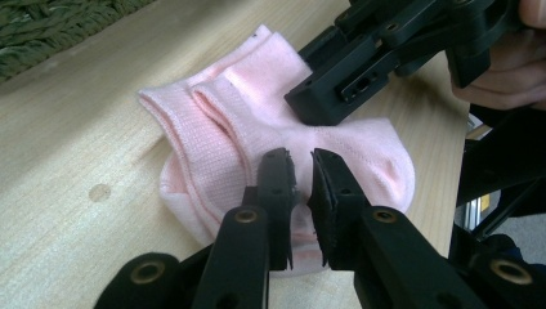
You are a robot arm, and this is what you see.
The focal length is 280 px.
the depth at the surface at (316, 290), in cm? 10.9 cm
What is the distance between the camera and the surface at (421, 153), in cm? 17.2 cm
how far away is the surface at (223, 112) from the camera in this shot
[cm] 9.1 cm
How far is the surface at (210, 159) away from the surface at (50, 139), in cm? 5.6 cm
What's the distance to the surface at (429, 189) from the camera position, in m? 0.162 m
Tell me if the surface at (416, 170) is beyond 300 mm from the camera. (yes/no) no
